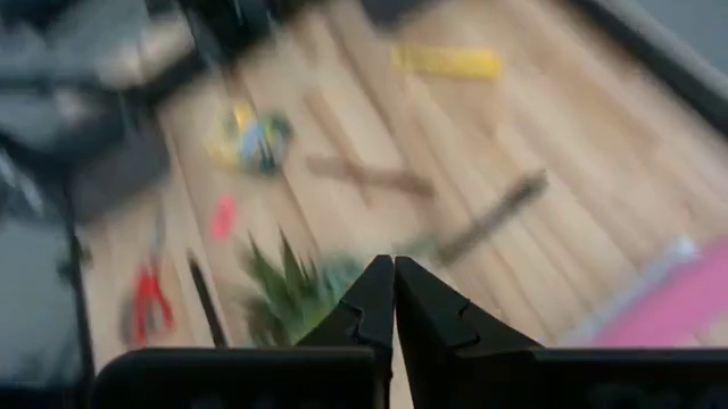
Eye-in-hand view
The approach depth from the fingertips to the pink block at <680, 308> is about 16 cm.
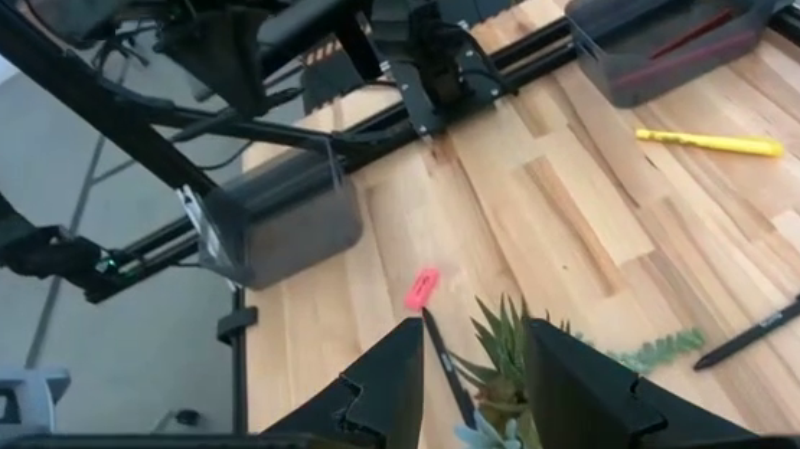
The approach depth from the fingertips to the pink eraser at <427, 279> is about 39 cm.
